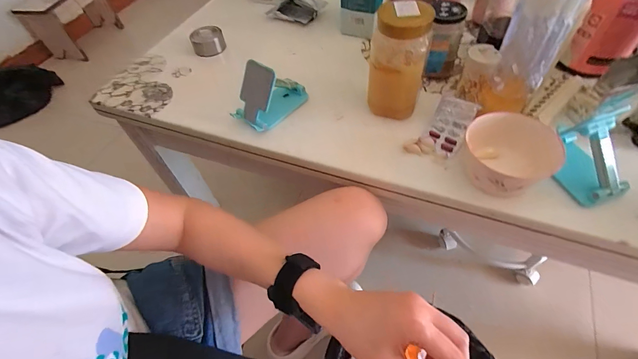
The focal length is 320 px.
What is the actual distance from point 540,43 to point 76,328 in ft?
1.684

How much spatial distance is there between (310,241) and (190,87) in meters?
0.413

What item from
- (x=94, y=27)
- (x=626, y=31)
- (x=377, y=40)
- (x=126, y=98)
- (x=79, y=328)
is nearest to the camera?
(x=79, y=328)

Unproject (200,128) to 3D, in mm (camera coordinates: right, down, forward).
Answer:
(-202, -87, 542)

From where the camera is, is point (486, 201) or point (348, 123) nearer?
point (486, 201)

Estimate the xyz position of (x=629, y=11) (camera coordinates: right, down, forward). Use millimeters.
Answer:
(458, -247, 468)

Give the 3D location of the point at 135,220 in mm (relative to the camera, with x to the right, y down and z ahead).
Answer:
(-164, 37, 285)

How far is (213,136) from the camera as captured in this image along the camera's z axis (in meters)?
0.538

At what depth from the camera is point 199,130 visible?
54.2 cm

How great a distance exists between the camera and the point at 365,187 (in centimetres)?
47.6

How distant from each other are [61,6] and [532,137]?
1966 millimetres

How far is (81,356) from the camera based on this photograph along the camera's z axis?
8.59 inches

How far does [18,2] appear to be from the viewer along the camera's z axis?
142.4 centimetres

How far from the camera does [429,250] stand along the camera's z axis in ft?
2.911

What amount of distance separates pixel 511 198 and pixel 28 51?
2155mm

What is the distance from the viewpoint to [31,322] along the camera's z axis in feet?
0.627

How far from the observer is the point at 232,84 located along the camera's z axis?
0.593 meters

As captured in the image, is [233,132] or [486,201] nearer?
[486,201]

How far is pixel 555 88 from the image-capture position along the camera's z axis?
0.519m

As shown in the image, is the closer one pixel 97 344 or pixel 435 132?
pixel 97 344

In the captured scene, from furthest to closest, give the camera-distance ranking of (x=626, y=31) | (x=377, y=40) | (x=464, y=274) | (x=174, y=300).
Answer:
(x=464, y=274) → (x=626, y=31) → (x=377, y=40) → (x=174, y=300)

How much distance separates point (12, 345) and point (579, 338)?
3.198 ft

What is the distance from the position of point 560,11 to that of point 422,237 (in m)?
0.663
